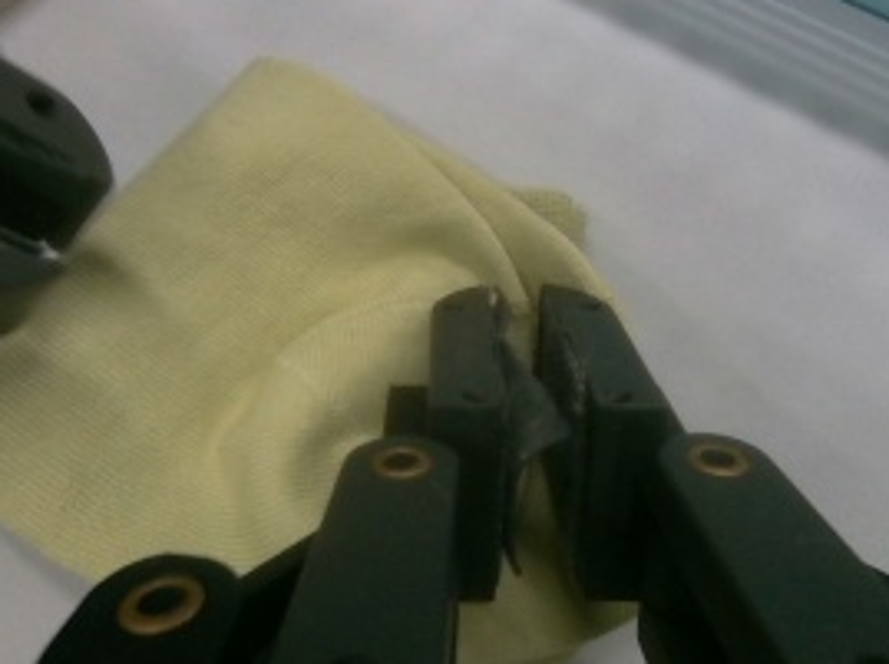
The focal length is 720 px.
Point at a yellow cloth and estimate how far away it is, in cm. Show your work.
Pixel: (143, 427)
Endpoints: (47, 552), (455, 156)
Span in pixels = sqrt((455 - 47)^2 + (552 - 156)^2) = 569 px
True span: about 7.9 cm
Distance = focal length * true span / span in pixels = 720 * 7.9 / 569 = 10.0 cm
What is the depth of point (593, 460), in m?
0.069
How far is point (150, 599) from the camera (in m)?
0.052
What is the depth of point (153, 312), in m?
0.103
